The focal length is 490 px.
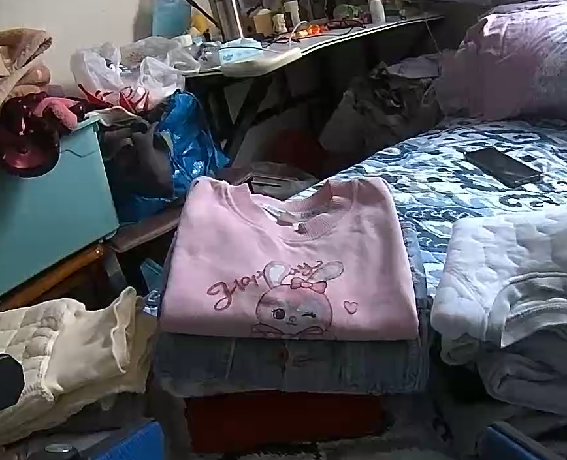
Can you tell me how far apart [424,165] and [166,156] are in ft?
1.895

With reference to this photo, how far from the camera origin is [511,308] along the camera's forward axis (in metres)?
0.351

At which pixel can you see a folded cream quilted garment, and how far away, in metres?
(55,351), 0.386 metres

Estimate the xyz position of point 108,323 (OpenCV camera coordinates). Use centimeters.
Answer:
(-15.1, 7.5, 39.5)

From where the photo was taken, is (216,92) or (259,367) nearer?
(259,367)

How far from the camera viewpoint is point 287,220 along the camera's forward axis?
461 millimetres

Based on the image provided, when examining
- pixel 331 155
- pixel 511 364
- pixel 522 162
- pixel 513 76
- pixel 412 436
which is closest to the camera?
pixel 511 364

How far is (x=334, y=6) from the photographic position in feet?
5.631

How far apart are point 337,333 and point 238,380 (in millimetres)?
88

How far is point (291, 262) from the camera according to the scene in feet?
1.321

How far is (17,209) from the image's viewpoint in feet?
3.027

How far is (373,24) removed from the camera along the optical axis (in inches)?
56.05

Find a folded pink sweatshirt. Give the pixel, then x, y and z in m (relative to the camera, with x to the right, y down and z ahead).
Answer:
(291,273), at (0.006, 0.034, 0.390)

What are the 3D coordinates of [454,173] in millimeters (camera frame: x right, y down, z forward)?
(308, -110, 849)

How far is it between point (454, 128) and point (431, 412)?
0.822 m

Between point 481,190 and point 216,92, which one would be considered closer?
point 481,190

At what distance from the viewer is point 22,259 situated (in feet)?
3.165

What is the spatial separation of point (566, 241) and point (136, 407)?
39.3 cm

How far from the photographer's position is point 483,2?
137.4 cm
